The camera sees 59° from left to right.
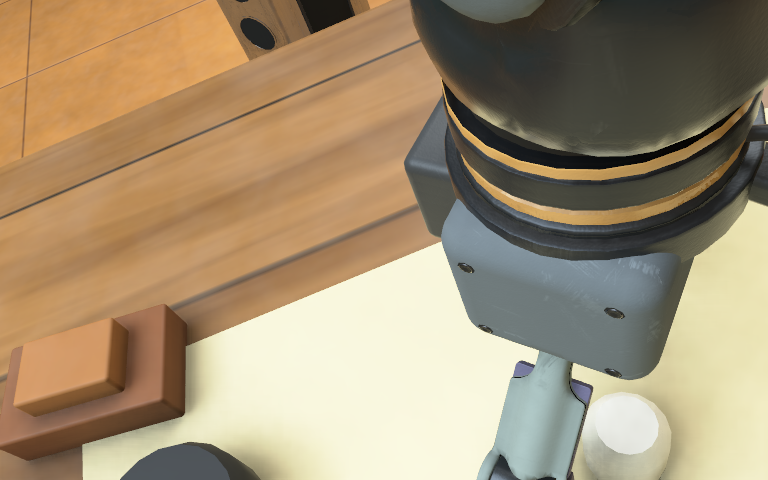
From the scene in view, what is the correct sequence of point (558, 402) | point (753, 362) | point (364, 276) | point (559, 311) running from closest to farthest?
point (559, 311) → point (558, 402) → point (753, 362) → point (364, 276)

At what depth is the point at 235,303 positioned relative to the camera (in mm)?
370

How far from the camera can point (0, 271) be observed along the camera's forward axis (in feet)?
1.422

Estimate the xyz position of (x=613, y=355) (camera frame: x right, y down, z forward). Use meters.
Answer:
(0.054, 0.027, 0.158)

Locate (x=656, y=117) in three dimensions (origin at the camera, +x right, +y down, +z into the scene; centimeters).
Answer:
(4.1, -1.8, 10.2)

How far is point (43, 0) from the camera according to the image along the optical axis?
2.306 meters

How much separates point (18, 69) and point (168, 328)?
2.111 meters

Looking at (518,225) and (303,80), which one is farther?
(303,80)

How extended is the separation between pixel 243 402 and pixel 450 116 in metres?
0.232

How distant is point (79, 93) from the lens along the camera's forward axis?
194.3 centimetres

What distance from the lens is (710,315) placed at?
0.296m

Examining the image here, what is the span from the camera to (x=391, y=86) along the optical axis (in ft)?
1.423

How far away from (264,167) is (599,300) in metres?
0.312

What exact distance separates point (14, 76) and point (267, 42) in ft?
4.793

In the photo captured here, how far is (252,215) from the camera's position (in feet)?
1.323

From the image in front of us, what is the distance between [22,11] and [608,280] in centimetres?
263.0

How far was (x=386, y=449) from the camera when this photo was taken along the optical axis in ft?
0.985

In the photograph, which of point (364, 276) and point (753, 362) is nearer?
point (753, 362)

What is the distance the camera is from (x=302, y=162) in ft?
1.368

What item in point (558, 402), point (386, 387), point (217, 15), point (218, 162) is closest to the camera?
point (558, 402)

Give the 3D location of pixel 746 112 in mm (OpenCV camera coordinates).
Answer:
(66, -23, 124)

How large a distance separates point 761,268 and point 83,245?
37.8cm

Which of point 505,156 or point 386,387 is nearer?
point 505,156
